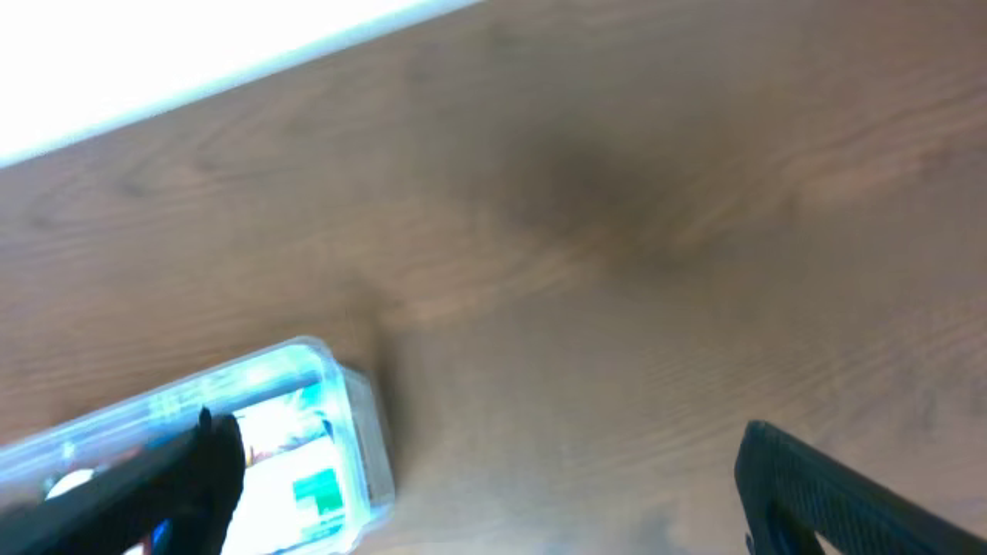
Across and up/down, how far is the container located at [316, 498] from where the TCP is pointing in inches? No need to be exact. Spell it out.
five inches to the left, then eight inches down
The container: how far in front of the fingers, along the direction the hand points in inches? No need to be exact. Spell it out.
seven inches
